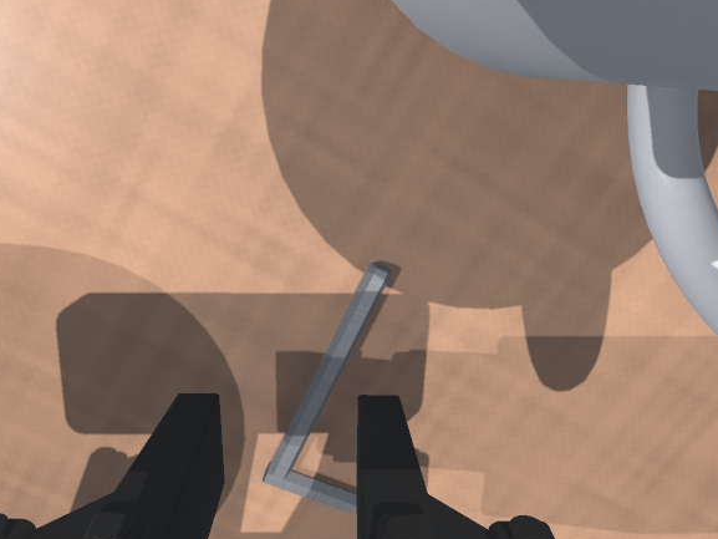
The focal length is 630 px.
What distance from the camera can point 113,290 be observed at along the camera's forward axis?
0.415 ft

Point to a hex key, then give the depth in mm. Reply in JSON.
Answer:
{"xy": [320, 396], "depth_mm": 131}

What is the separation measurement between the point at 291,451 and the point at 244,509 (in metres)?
0.022

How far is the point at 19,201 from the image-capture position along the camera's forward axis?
0.394 feet

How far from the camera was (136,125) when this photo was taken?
117 mm

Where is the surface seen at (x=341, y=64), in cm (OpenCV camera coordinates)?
(-0.3, -3.7, 11.5)

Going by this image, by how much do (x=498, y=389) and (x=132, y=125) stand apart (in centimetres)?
9.2

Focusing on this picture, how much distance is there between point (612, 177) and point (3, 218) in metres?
0.119

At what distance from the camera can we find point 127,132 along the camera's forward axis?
0.384ft

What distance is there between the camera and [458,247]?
127 millimetres

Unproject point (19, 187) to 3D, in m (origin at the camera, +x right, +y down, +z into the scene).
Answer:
(-0.065, -0.016, 0.119)

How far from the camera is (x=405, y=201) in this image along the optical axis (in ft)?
0.404

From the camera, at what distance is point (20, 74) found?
11.3 centimetres

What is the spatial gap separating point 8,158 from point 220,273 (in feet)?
0.146

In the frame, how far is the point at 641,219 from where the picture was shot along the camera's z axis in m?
0.126
